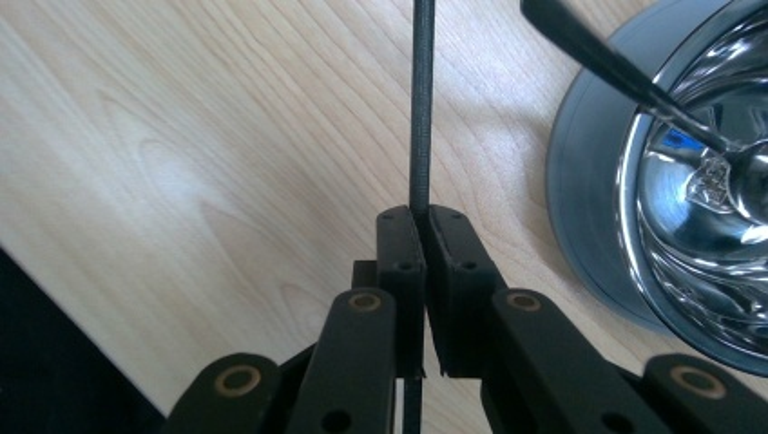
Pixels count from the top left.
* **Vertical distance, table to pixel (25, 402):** 0 cm
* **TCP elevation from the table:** 8 cm
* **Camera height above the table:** 19 cm
